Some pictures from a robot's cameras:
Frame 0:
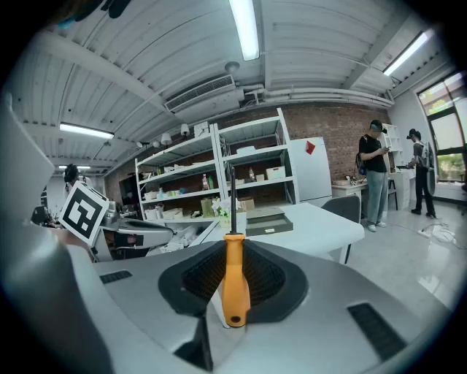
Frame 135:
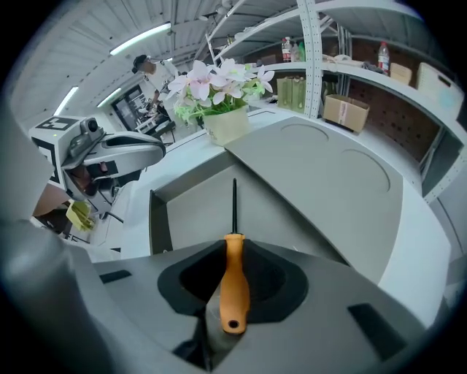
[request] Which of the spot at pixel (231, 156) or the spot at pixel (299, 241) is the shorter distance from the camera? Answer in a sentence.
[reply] The spot at pixel (299, 241) is closest.
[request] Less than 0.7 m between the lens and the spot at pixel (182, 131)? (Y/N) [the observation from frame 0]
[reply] N
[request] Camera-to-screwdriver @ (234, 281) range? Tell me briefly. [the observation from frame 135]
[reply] Close to 0.09 m.
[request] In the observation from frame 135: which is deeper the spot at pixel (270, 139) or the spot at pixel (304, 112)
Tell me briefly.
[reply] The spot at pixel (304, 112), by depth.
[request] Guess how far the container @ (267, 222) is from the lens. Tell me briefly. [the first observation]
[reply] Roughly 0.63 m.
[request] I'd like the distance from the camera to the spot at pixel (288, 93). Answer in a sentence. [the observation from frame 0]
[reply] It's about 1.48 m away.
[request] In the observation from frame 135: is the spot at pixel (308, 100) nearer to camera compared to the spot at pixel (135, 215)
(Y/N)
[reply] N
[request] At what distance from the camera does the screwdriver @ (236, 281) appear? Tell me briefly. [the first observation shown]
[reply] Somewhere near 0.09 m.
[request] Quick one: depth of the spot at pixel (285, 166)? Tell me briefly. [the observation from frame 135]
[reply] Close to 0.12 m.
